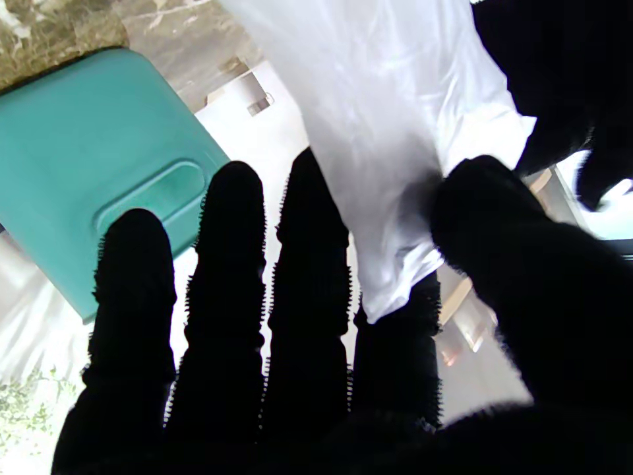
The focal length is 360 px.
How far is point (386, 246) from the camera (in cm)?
9.4
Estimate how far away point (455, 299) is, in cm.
81.7
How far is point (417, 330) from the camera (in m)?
0.10
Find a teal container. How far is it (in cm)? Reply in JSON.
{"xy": [86, 147], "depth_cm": 23.1}
